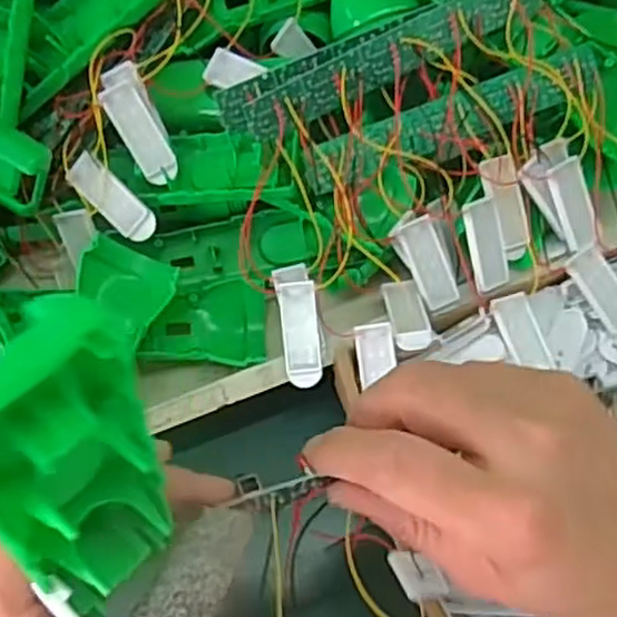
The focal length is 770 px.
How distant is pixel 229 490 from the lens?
243mm

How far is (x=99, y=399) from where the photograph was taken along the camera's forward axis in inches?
6.95

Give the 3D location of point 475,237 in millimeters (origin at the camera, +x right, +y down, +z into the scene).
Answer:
(91, -38, 425)

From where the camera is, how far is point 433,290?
43.3 centimetres

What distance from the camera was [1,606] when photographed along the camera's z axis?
0.20 metres

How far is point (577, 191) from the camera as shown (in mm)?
434

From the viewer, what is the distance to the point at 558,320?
44.0 cm

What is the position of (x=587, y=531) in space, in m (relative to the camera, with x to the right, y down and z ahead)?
(0.080, 0.065, 0.221)

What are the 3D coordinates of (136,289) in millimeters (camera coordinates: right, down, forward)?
(-93, -10, 421)

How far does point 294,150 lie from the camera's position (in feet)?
1.40

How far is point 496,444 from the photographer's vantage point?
0.23m

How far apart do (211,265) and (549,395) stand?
0.871ft

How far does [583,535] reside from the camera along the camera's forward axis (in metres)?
0.22

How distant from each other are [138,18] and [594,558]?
13.71 inches
